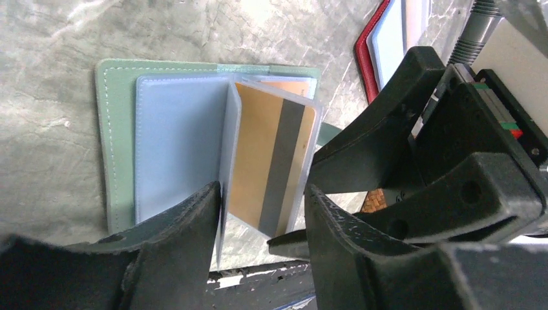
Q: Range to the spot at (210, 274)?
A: Around 0.22 m.
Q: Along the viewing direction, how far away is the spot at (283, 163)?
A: Close to 0.15 m.
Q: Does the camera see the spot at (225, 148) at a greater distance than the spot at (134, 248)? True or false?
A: True.
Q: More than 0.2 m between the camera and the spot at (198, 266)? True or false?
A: False.
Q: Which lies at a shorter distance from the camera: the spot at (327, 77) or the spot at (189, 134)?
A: The spot at (189, 134) is nearer the lens.
